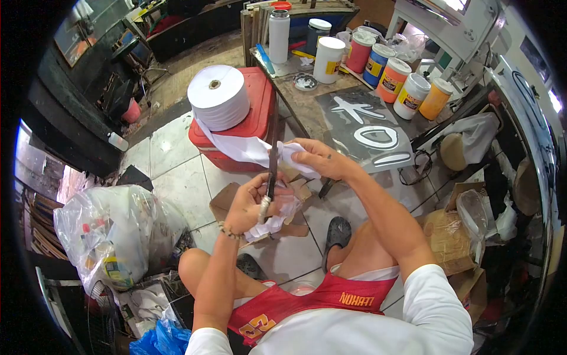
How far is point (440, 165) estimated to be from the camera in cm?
90.2

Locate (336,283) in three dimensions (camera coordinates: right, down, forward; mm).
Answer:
(121, 296, 442)

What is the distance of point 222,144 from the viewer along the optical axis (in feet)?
1.864

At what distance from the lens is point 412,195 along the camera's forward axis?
0.840 meters

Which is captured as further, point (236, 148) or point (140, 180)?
point (140, 180)

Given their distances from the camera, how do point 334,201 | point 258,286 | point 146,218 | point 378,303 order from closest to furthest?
1. point 378,303
2. point 258,286
3. point 146,218
4. point 334,201

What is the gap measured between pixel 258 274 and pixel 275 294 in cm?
26.6

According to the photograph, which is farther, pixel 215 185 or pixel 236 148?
pixel 215 185

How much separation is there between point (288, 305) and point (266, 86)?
2.606 feet

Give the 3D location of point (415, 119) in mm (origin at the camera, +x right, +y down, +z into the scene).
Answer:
(467, -225, 554)

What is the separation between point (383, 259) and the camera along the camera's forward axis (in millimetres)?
371

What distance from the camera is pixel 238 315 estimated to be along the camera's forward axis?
0.358 meters

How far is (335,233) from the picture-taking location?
2.478 ft

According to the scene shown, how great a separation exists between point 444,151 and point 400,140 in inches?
22.89

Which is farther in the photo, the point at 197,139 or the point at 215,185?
the point at 215,185

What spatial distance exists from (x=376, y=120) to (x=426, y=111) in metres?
0.239

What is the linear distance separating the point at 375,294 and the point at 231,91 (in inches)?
28.44

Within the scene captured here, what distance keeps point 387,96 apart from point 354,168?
1.580ft

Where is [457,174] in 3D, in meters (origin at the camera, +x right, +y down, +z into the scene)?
(1.005, -0.021, 0.773)

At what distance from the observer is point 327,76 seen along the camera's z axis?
1.942 ft

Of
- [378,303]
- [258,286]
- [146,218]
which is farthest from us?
[146,218]

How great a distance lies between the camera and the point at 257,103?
2.179 ft

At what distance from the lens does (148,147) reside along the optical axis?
951 mm
